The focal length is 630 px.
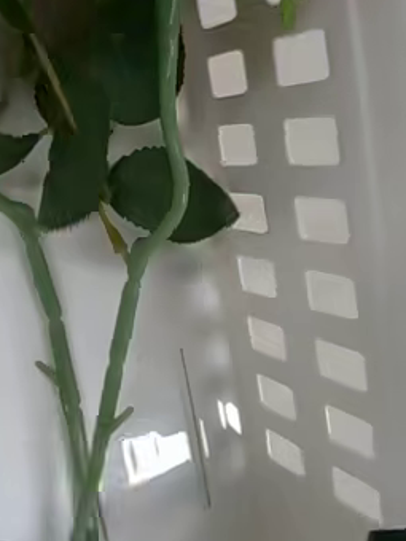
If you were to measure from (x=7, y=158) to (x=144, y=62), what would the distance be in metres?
0.050

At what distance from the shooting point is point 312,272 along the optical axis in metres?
0.214

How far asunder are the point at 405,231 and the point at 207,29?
10.2 centimetres

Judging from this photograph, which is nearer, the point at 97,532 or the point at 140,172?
the point at 140,172

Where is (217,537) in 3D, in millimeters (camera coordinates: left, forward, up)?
(-6, 278, -116)

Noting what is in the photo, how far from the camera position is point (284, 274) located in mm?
227

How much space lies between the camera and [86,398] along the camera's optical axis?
239 millimetres

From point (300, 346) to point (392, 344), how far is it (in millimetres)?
44

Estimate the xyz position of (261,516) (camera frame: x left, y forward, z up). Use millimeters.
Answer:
(-26, 284, -109)

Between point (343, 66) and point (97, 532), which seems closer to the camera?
point (343, 66)

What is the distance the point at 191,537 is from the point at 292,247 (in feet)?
0.451

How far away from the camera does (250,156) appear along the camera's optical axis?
22.2cm

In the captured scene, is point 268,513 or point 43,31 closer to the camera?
point 43,31

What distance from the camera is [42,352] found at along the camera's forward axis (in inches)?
8.95

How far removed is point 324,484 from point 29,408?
11.5 centimetres

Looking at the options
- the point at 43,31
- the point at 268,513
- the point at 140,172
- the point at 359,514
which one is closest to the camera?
the point at 43,31

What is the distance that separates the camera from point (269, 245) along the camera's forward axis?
22.9 centimetres

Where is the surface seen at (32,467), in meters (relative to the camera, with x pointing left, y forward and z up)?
(0.063, 0.233, -0.073)

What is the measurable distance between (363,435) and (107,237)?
114mm

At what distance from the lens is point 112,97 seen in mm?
185

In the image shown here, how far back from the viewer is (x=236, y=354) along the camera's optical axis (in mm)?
264

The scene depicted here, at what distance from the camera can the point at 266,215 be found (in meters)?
0.226

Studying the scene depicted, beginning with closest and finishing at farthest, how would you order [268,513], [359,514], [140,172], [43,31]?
1. [43,31]
2. [140,172]
3. [359,514]
4. [268,513]
